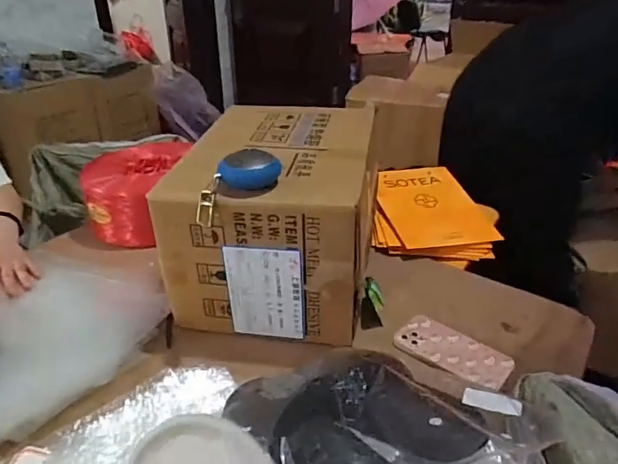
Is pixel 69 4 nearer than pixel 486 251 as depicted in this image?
No

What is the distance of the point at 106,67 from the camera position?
7.269ft

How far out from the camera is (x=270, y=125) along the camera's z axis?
0.837m

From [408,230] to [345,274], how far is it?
311 millimetres

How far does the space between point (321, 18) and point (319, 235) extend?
2277 mm

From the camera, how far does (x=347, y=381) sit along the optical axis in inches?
20.49

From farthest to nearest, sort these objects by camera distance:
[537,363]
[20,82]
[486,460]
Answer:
[20,82] → [537,363] → [486,460]

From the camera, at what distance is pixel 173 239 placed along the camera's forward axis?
67.1 centimetres

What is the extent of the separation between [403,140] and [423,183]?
2.986ft

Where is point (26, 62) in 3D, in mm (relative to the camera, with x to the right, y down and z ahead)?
(-1136, -682, 2001)

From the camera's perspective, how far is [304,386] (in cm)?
51.8

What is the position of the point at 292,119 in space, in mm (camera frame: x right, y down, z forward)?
(-29, -198, 871)

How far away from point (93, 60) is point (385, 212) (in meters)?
1.816

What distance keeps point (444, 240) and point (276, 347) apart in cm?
37.5

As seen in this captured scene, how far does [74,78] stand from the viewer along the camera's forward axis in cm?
212.9

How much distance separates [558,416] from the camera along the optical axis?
1.808 feet

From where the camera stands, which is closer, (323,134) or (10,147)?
(323,134)

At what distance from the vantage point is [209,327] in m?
0.762

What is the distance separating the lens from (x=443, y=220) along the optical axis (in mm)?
958

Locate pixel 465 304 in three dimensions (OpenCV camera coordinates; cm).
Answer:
(26.7, 12.3, 84.6)

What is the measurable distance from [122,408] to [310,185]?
0.352 m

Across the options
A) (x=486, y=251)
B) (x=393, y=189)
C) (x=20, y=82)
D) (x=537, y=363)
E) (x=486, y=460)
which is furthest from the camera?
(x=20, y=82)

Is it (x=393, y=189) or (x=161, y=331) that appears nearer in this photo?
(x=161, y=331)
